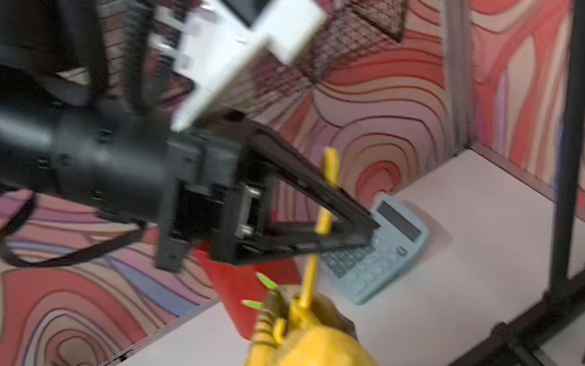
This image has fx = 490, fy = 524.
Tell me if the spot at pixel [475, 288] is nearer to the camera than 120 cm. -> yes
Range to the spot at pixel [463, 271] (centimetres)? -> 64
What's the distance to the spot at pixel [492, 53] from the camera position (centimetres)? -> 76
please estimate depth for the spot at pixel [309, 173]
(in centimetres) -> 28
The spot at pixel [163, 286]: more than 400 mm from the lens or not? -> yes
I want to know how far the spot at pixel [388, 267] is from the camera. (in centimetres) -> 66
